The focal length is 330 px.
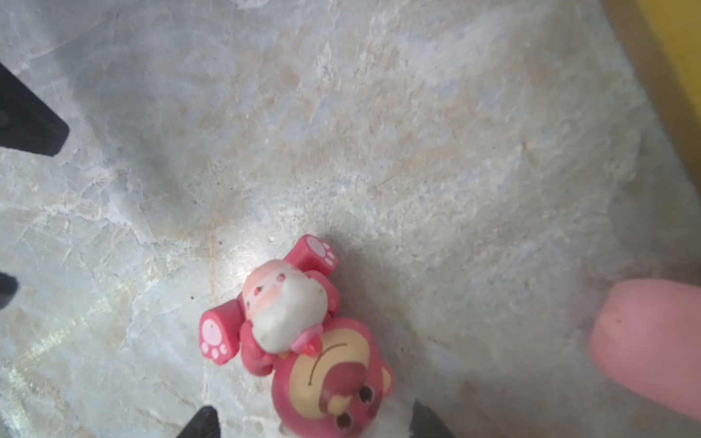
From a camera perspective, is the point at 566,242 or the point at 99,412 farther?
the point at 99,412

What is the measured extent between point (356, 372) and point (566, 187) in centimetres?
8.4

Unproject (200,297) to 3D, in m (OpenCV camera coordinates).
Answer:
(-0.063, 0.031, 0.130)

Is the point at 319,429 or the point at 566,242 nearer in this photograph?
the point at 319,429

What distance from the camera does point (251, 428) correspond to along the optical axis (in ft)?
0.414

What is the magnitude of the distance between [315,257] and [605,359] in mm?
84

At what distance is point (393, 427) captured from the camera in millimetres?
118

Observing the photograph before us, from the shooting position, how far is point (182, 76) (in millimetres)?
131

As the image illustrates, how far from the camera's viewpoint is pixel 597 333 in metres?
0.095

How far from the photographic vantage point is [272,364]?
0.310 ft

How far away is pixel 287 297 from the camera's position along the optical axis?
8.1cm

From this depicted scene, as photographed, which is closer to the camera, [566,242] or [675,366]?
[675,366]

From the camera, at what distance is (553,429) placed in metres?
0.111

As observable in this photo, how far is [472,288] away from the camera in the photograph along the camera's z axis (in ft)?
0.376

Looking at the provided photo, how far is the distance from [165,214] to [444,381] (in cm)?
12.5

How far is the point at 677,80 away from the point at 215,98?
143 millimetres

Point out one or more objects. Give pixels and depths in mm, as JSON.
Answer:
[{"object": "pink bear", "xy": [304, 346], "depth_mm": 83}]

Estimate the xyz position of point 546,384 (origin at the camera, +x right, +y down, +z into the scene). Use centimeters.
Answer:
(6.2, 5.1, 11.1)
